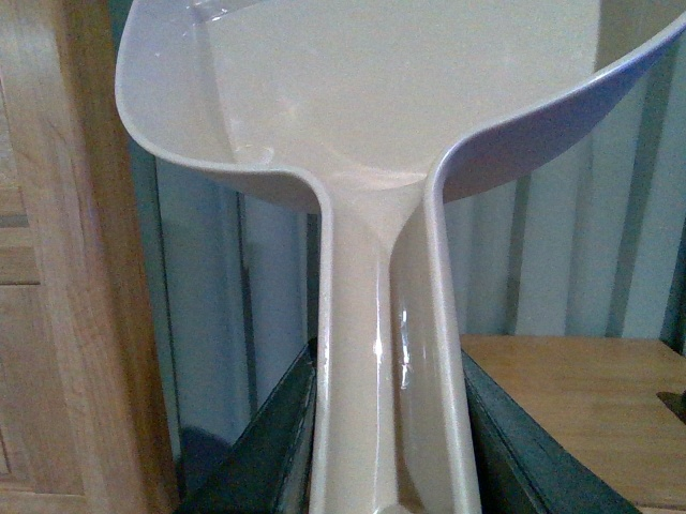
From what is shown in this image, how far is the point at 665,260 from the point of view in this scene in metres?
0.750

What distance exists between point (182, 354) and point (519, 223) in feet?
2.187

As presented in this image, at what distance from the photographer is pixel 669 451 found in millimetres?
494

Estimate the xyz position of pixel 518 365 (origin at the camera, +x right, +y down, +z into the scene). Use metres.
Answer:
(0.287, 0.168, 0.696)

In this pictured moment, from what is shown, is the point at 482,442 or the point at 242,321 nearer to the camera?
the point at 482,442

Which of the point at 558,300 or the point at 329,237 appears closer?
the point at 329,237

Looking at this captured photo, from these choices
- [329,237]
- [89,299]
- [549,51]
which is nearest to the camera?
[329,237]

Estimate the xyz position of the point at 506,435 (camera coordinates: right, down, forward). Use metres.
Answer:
(0.026, 0.027, 0.068)

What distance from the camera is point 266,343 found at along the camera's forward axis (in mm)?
796

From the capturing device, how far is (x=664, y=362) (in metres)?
0.684

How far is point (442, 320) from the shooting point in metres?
0.079

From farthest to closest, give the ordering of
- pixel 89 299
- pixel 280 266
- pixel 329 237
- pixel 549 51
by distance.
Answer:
pixel 280 266 > pixel 89 299 > pixel 549 51 > pixel 329 237

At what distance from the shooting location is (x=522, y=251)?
0.766 metres

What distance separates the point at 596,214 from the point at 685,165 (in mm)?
150

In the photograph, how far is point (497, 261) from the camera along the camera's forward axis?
78.2 centimetres

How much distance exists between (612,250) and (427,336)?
818 mm

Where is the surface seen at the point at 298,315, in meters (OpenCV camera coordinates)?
(-0.082, 0.097, 0.795)

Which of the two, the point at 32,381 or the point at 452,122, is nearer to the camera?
the point at 452,122

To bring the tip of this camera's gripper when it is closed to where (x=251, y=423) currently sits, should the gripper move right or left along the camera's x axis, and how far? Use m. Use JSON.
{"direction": "left", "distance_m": 0.024}

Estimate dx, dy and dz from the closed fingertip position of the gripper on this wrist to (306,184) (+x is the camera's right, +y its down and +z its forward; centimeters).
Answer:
(-1.8, -4.1, 0.4)

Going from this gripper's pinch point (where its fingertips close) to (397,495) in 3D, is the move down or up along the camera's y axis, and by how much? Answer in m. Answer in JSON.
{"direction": "down", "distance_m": 0.023}

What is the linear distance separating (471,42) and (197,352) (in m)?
0.756

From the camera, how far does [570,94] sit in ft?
0.295

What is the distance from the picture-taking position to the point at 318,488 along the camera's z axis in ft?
0.238

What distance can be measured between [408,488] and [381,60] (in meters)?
0.179

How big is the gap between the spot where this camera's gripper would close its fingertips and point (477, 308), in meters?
0.756
